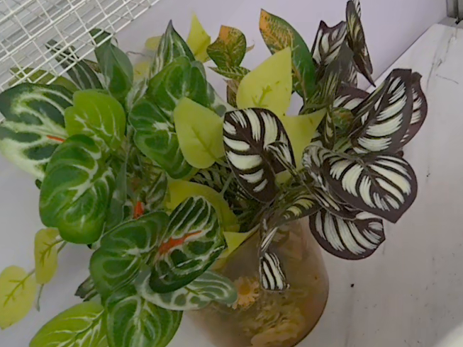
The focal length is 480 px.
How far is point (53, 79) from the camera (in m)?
0.265
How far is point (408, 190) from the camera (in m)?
0.268
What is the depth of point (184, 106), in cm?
28.4
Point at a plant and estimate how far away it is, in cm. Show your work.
Position in the image: (173, 170)
Edge pixels: (39, 208), (407, 162)
Size in pixels = √((407 − 39)² + (208 − 162)²) = 371 px
Real size ≈ 20.0 cm
Depth = focal length × real size ÷ size in pixels = 480 × 20.0 ÷ 371 = 25.9 cm
